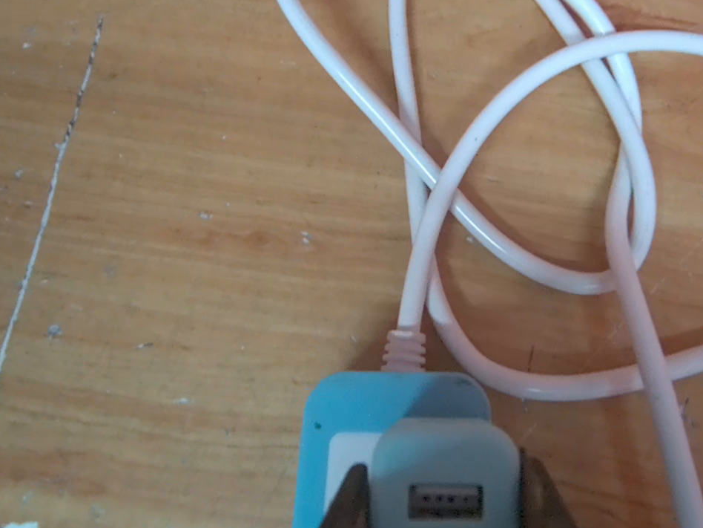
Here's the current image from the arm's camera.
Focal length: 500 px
By my estimate, the surface at (477,325) is 16 cm from the camera.
By my estimate, the surface at (418,408) is 13 cm from the camera.
By my estimate, the surface at (63,422) is 18 cm from the camera.
By my estimate, the surface at (505,279) is 16 cm from the camera.
By my estimate, the surface at (687,230) is 16 cm from the camera.
By my estimate, the surface at (133,327) is 18 cm from the camera.
Measured point to point, the surface at (63,422) and the surface at (687,230) are 21 cm apart.
The image puts the surface at (506,85) at a depth of 18 cm.
